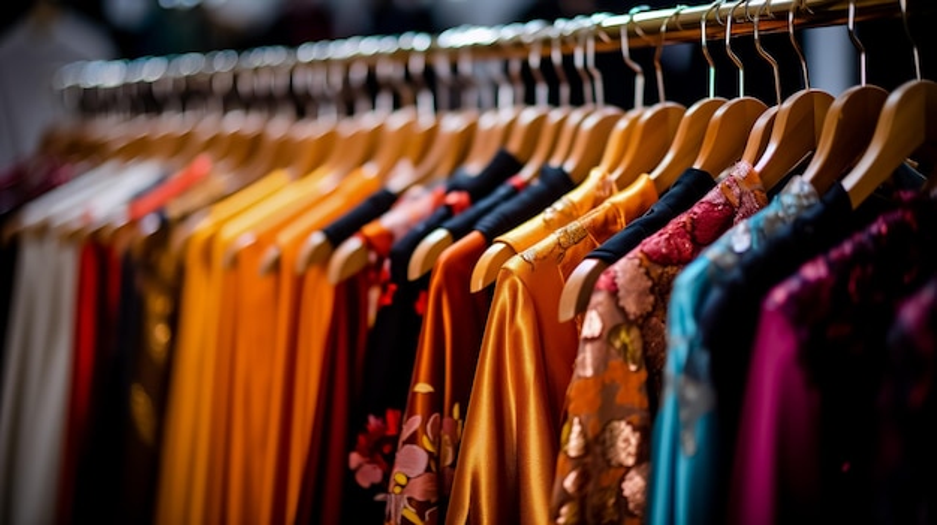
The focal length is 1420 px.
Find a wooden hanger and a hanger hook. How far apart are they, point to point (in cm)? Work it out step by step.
Wooden hanger: pixel (572, 160), depth ≈ 152.2 cm
Hanger hook: pixel (660, 50), depth ≈ 152.5 cm
Offset in the image plane ≈ 15.3 cm
Depth offset = 152.5 − 152.2 = 0.3 cm
Straight-line distance = √(offset in the image plane² + depth offset²) = √(15.3² + 0.3²) = 15.3 cm
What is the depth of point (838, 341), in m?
1.156
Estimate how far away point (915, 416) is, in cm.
107.2
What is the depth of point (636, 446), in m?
1.242
